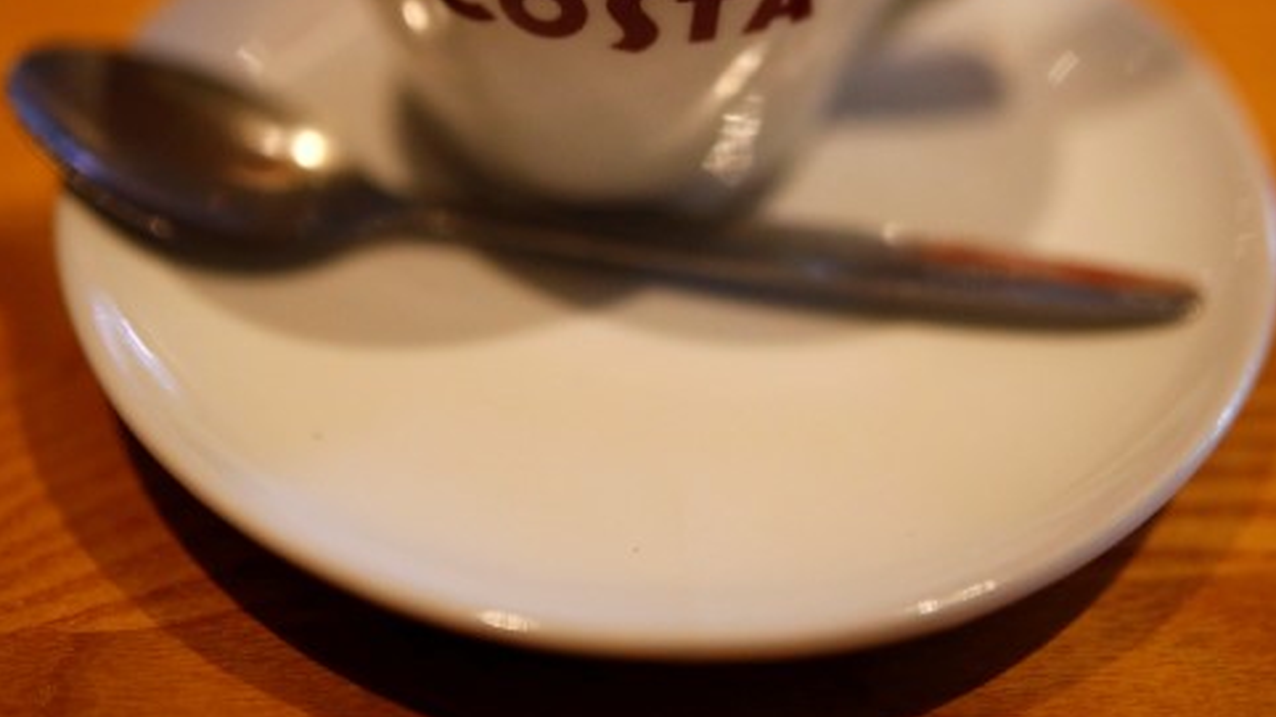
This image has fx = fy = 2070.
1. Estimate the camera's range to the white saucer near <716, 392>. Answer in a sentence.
It's 187 millimetres away.
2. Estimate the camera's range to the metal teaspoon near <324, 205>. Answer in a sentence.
It's 203 millimetres away.
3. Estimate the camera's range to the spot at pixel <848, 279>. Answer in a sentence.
It's 198 millimetres away.
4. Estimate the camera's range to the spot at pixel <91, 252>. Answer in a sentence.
It's 190 millimetres away.
